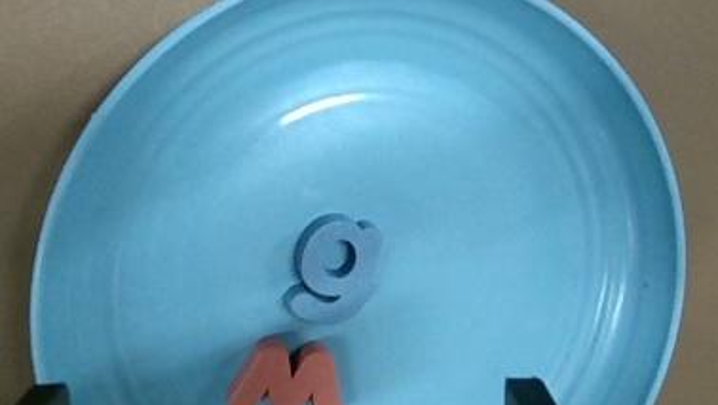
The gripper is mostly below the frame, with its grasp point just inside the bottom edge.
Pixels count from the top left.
Q: Is the pointing axis of your fingers within 4.4cm of the red m-shaped letter near x=306, y=377?
A: Yes.
Q: Tell me the up/down offset of the round shallow blue plate near x=420, y=99 relative to the end effector's line of sight in the wrist image. A rough figure will do.
A: Up: 6cm.
Q: Robot, how far forward along the gripper's axis is the red m-shaped letter near x=306, y=377 from your fingertips? A rough figure will do.
A: About 6cm.
Q: Camera-to-round shallow blue plate near x=420, y=99 range? A rough figure will do.
A: About 23cm.
Q: So is the round shallow blue plate near x=420, y=99 left of the fingers, or right of them?
A: Right.
